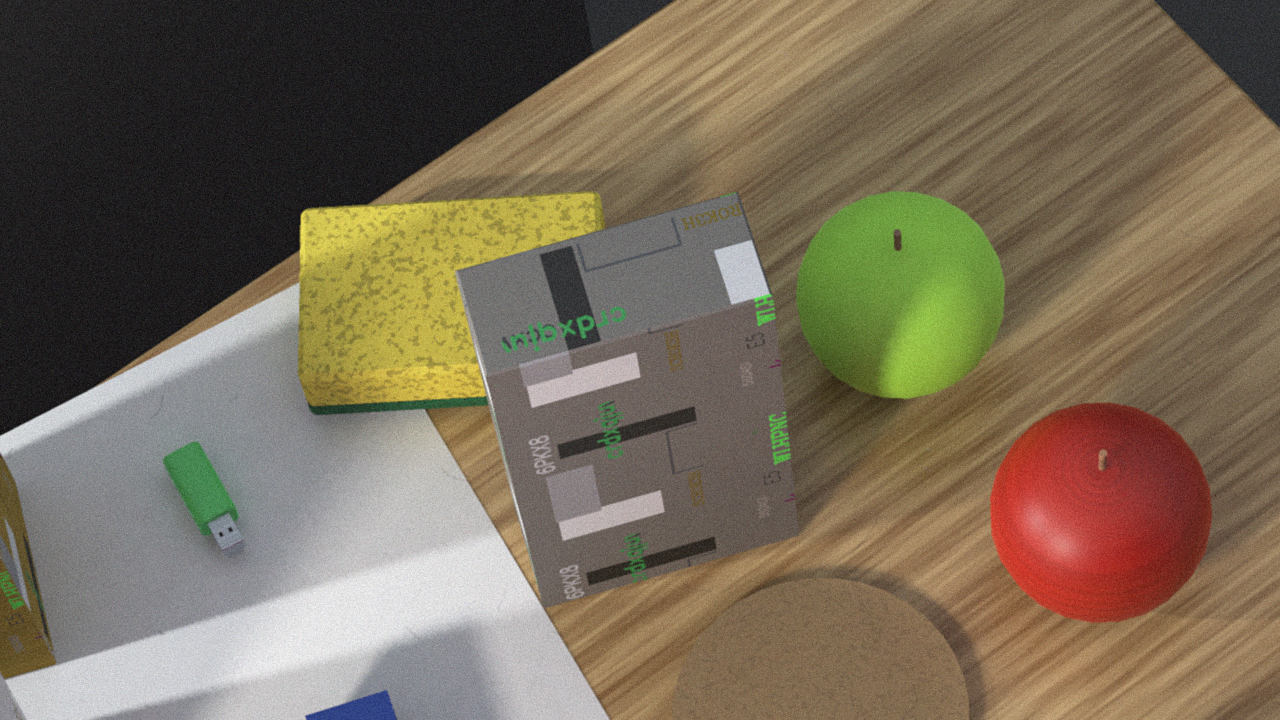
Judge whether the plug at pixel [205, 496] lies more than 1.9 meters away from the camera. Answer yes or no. no
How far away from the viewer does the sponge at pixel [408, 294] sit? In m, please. 1.35
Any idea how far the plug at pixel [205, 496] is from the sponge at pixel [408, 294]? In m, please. 0.10
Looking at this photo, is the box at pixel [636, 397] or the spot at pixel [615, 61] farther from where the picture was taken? spot at pixel [615, 61]
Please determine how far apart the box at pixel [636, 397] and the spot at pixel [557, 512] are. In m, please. 0.07
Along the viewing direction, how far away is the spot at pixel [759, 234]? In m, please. 1.38
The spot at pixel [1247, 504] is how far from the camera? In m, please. 1.32
